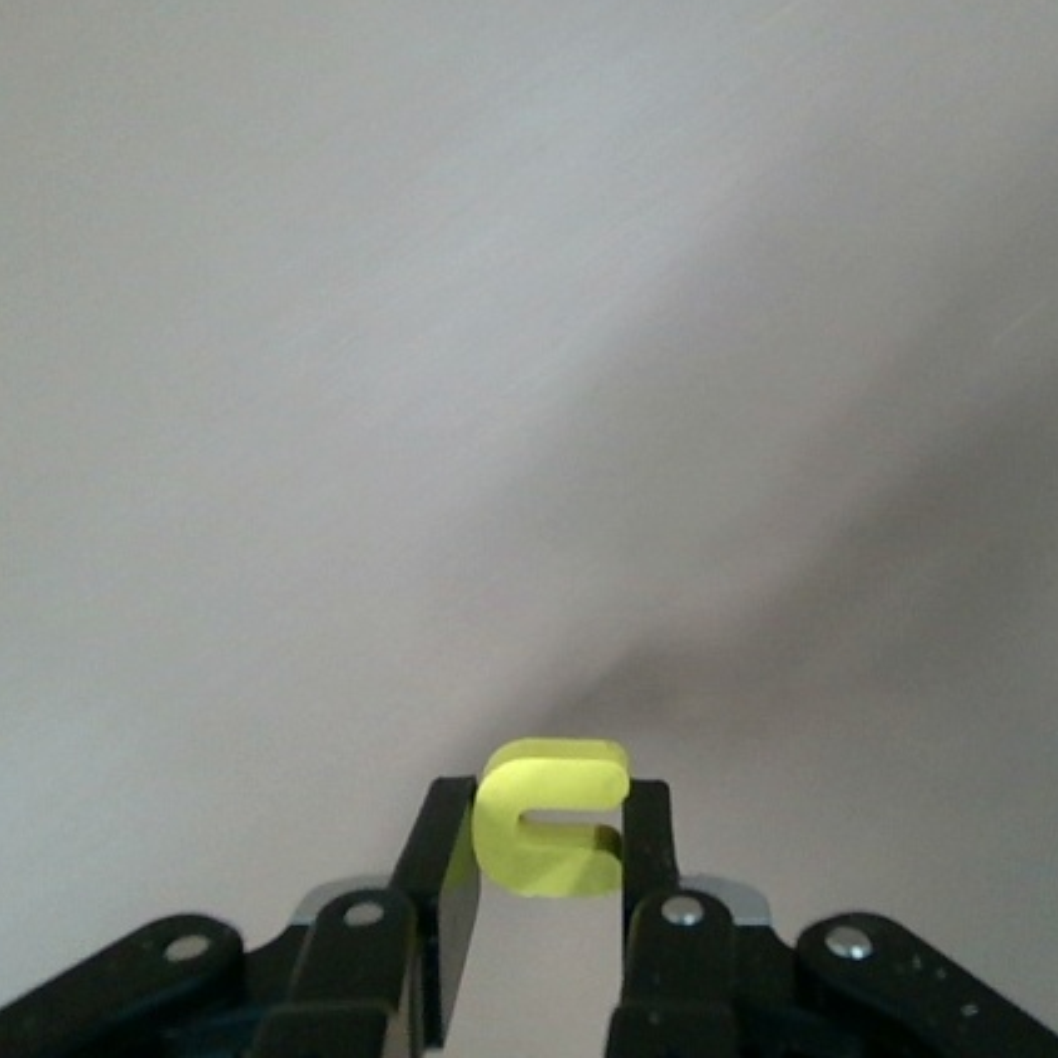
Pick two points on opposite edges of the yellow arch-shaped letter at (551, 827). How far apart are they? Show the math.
Real span ≈ 2.4 cm
Edge pixels: (551, 740), (551, 896)
Span in pixels = 896 - 740 = 156 px
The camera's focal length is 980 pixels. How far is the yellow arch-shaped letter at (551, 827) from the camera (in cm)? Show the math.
Depth = focal length * real span / span in pixels = 980 * 2.4 / 156 = 15.1 cm
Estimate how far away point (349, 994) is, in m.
0.097
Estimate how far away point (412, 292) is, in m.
0.208
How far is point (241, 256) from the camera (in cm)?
20.9
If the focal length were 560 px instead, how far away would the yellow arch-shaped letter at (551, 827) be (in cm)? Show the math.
Depth = focal length * real span / span in pixels = 560 * 2.4 / 156 = 8.6 cm
